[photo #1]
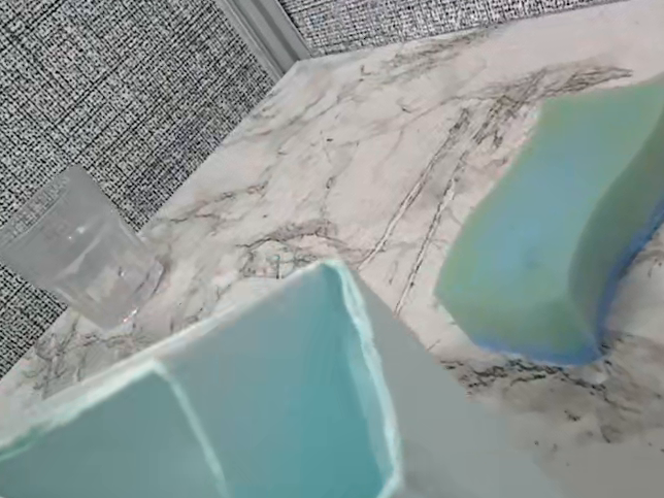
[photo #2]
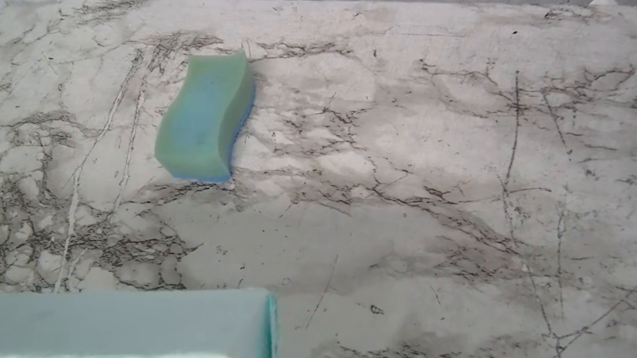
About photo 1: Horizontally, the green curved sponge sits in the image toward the right.
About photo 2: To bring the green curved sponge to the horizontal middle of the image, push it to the right.
